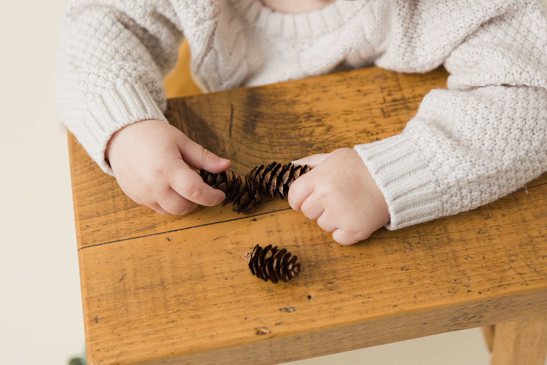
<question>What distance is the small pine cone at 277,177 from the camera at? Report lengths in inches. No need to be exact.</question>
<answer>17 inches.</answer>
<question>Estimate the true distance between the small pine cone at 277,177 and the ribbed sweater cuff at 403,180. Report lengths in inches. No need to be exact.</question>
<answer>3 inches.</answer>
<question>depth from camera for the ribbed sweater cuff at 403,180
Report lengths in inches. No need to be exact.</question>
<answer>17 inches.</answer>
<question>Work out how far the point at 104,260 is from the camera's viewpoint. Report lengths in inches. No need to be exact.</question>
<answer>17 inches.</answer>
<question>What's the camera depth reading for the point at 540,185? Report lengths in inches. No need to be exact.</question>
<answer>18 inches.</answer>
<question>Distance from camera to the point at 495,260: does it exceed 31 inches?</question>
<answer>No.</answer>
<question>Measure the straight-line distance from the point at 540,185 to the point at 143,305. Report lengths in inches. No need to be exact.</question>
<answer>12 inches.</answer>
